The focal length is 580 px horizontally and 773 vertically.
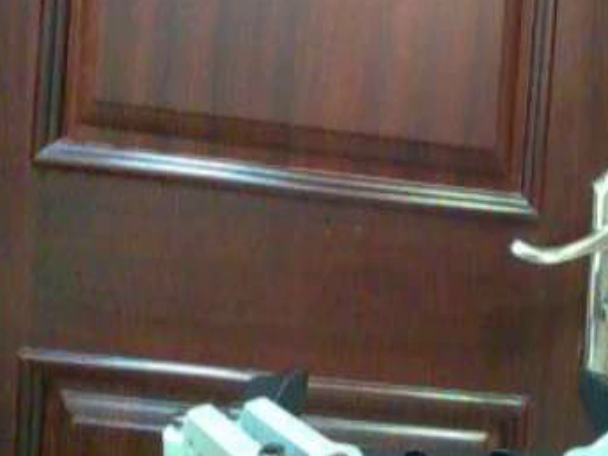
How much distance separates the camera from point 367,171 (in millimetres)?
498

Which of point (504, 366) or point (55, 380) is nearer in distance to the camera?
point (504, 366)

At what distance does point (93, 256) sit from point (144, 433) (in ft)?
0.40

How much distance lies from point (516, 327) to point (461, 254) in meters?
0.07

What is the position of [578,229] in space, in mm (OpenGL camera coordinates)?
(245, -2, -474)

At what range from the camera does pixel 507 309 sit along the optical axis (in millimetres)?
486

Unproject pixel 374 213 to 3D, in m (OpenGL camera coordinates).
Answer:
(0.064, 0.010, -0.498)

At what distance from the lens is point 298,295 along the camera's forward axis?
0.51m

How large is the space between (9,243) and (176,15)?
20.3 cm

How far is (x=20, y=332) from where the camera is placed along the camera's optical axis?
543 mm

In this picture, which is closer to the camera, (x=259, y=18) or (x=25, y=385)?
(x=259, y=18)

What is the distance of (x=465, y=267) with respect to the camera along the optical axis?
1.605ft

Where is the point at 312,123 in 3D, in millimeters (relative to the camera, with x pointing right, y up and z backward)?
(10, 69, -503)

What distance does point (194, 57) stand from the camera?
515 mm

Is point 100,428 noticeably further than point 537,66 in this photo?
Yes

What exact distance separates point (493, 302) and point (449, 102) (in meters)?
0.14

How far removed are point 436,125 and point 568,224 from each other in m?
0.14

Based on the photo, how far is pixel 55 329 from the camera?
21.23 inches

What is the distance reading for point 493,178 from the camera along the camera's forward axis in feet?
1.59

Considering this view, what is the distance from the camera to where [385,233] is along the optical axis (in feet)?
1.63

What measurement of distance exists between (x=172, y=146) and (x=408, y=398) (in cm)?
26.2
